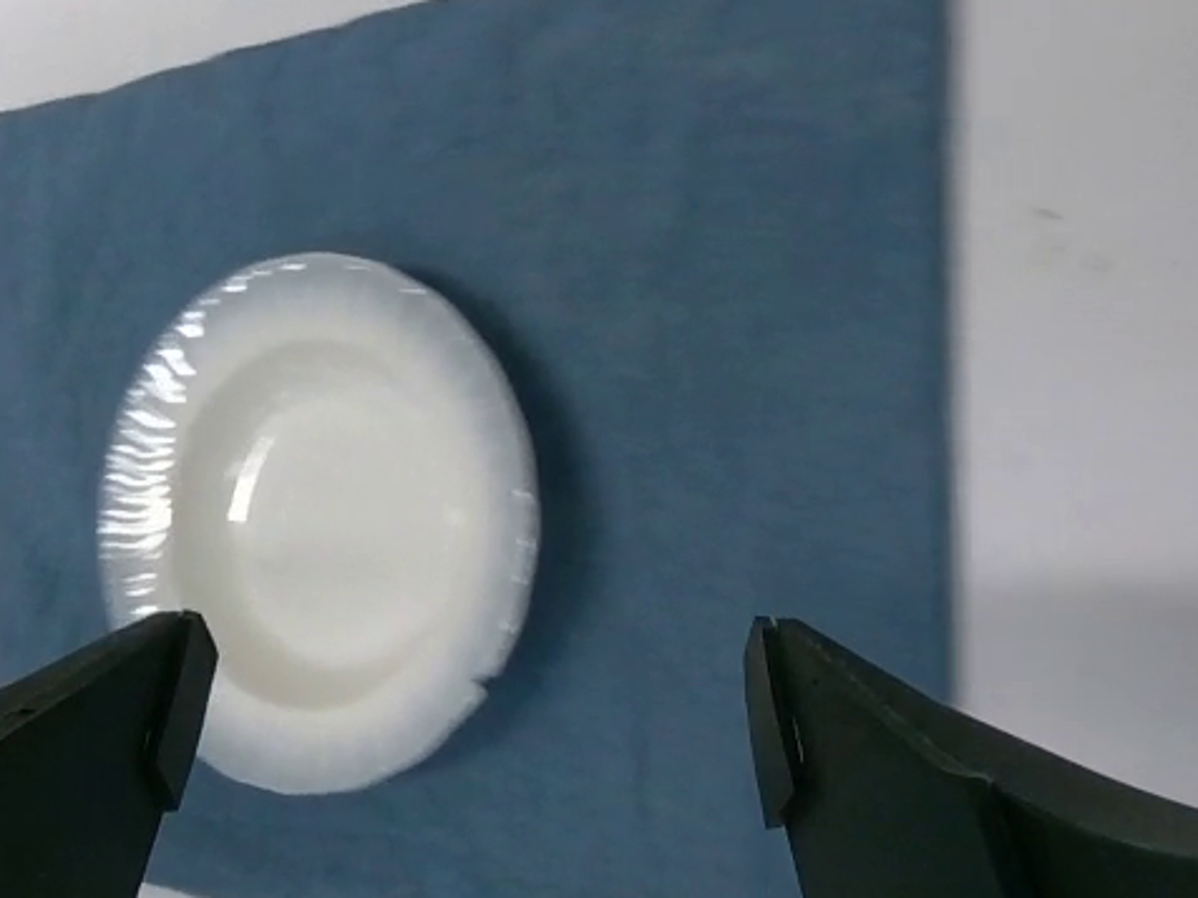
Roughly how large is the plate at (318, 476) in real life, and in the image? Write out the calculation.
Actual span ≈ 20.4 cm
Opposite edges: (318, 255), (318, 791)
Apparent span = 791 − 255 = 536 px
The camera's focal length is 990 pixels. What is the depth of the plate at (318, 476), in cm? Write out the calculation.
Distance = focal length × actual span / apparent span = 990 × 20.4 / 536 = 37.7 cm
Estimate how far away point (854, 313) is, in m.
0.32
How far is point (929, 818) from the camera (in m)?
0.09
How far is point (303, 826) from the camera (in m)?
0.42
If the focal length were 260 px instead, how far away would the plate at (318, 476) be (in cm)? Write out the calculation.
Distance = focal length × actual span / apparent span = 260 × 20.4 / 536 = 9.9 cm
